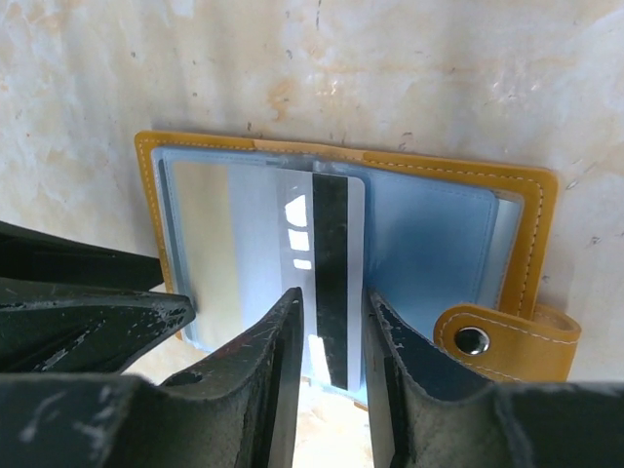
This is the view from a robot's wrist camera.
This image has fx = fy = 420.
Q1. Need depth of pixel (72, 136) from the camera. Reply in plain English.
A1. The camera is 224 mm from pixel (72, 136).

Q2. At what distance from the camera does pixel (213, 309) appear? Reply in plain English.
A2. Pixel (213, 309) sits about 193 mm away.

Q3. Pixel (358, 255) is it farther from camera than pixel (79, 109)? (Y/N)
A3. N

